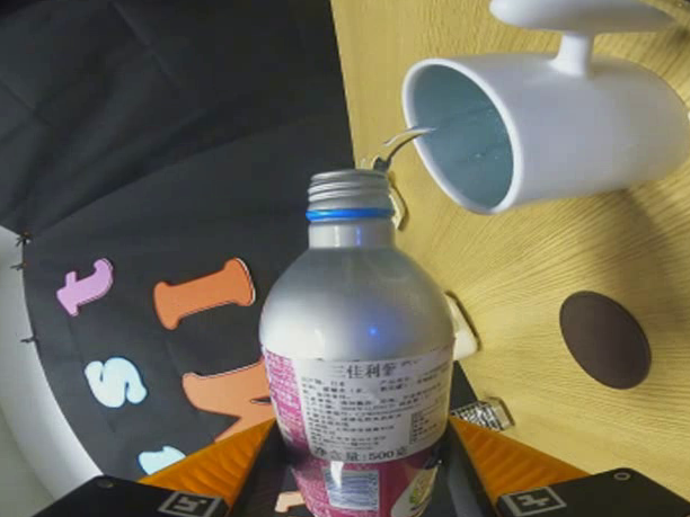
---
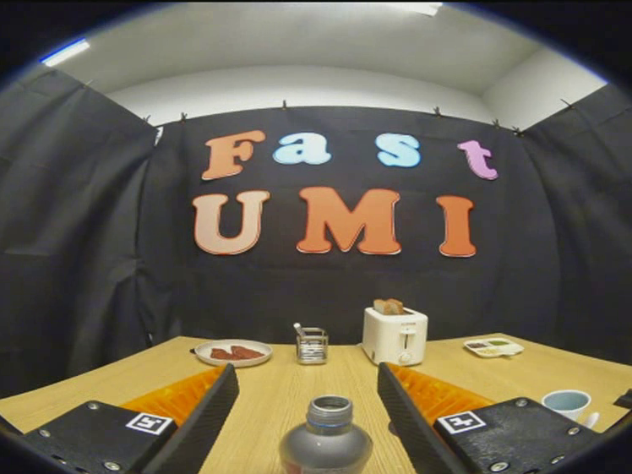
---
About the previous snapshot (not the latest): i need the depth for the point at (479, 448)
roughly 4.0 in
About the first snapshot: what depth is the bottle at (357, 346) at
roughly 3.8 in
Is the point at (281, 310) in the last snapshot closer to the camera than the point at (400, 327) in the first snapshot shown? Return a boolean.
false
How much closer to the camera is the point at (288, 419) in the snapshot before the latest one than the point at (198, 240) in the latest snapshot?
28.9 in
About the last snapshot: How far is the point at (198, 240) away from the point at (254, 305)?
roughly 11.9 in
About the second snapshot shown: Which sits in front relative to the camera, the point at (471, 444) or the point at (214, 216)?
the point at (471, 444)
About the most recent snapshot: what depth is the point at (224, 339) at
roughly 31.1 in
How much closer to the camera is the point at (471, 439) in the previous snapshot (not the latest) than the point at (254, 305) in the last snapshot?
27.4 in
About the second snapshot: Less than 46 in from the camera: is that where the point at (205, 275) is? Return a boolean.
true
